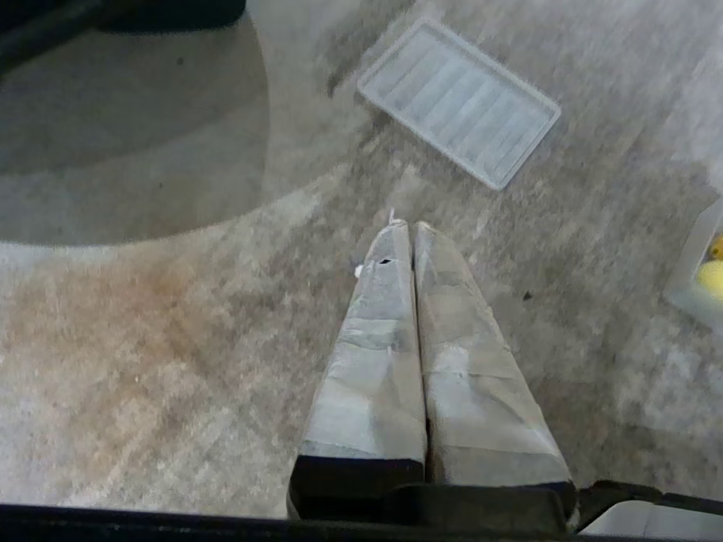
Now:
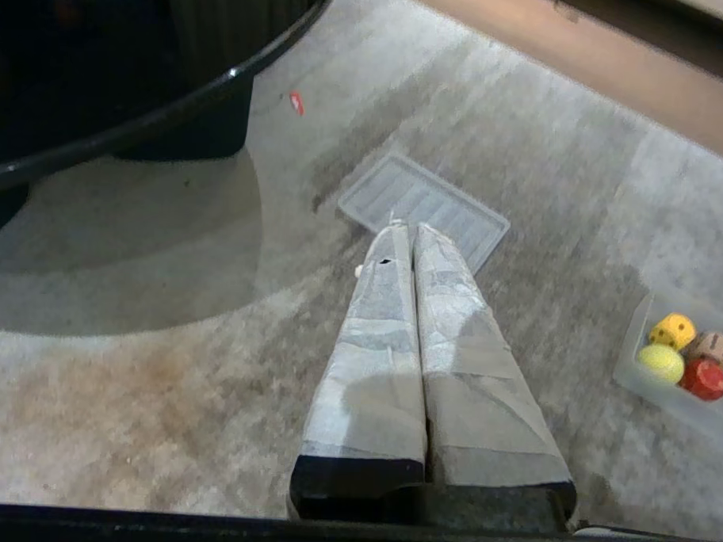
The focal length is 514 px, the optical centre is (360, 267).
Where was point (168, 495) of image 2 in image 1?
[179, 415]
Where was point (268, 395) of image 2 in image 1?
[280, 312]
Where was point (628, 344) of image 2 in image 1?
[686, 258]
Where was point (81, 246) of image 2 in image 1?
[65, 141]
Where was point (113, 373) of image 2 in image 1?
[113, 287]
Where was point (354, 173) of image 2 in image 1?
[378, 46]
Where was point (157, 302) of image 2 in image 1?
[154, 206]
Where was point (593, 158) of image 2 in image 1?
[672, 21]
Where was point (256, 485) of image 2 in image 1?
[269, 406]
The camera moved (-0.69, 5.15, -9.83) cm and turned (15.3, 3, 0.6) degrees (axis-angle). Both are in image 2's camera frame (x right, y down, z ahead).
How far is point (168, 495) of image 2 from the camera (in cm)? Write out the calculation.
Same point in image 1: (179, 415)
Lens distortion: small
Corrected for the turn = (179, 415) rotated by (-15.3, -3, -0.6) degrees = (125, 588)
Shift in y = 588 - 495 = 93 px
Pixels from centre = 588 - 267 = 321 px
Depth = (focal length * move down - pixels from centre * move ahead) / shift = (514 * 5.15 - 321 * (-9.83)) / 93 = (2647.1 - (-3155.43)) / 93 = 5802.53 / 93 = 62.4 cm
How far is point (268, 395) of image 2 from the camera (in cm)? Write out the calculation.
Same point in image 1: (280, 312)
Lens distortion: small
Corrected for the turn = (280, 312) rotated by (-15.3, -3, -0.6) degrees = (247, 459)
Shift in y = 459 - 395 = 64 px
Pixels from centre = 459 - 267 = 192 px
Depth = (focal length * move down - pixels from centre * move ahead) / shift = (514 * 5.15 - 192 * (-9.83)) / 64 = (2647.1 - (-1887.36)) / 64 = 4534.46 / 64 = 70.9 cm
